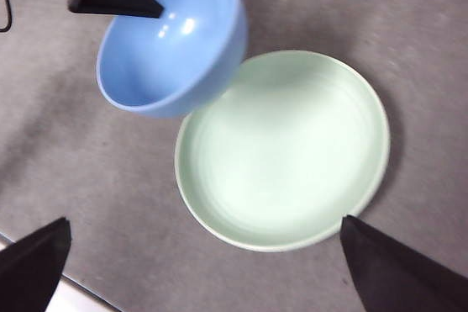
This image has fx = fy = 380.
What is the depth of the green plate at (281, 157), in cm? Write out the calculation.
Real span ≈ 19.5 cm
Opposite edges: (206, 228), (363, 78)
Apparent span = √((363 − 206)² + (228 − 78)²) = 217 px
Distance = focal length × real span / apparent span = 380 × 19.5 / 217 = 34.1 cm
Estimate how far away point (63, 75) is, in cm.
56.2
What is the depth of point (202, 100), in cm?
30.4
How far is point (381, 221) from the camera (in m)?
0.314
